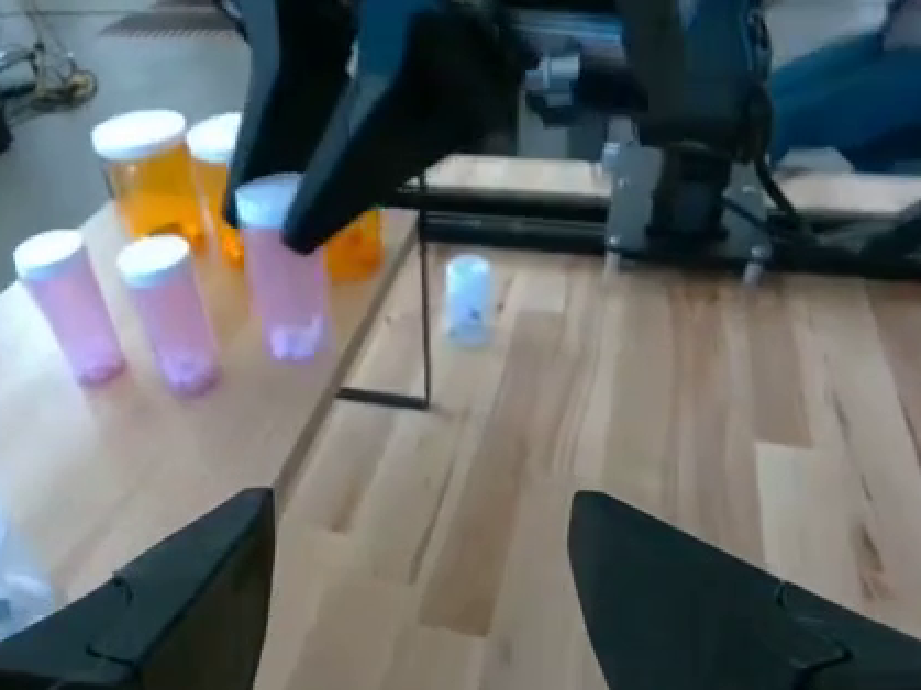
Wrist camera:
Query: Need the closer of the white cap at (135, 135) and the pink bottle at (51, 256) to the camera.
Result: The pink bottle.
Query: length the pink bottle at (51, 256) please
I need it in cm. No need to be exact.
Result: Approx. 7 cm.
Query: Could you tell me whether the pink bottle at (51, 256) would fit into a gap 5 cm wide?
Result: Yes.
